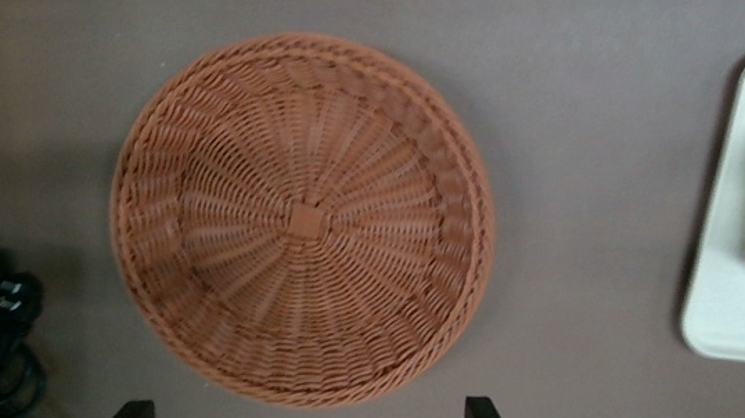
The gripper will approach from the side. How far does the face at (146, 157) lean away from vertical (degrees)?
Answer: 31
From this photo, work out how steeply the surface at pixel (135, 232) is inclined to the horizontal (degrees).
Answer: 59
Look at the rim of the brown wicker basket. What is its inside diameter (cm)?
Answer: 27
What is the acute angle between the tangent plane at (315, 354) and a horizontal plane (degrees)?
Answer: 48
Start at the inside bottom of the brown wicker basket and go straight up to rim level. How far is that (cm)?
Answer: 5
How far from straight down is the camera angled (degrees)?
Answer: 13
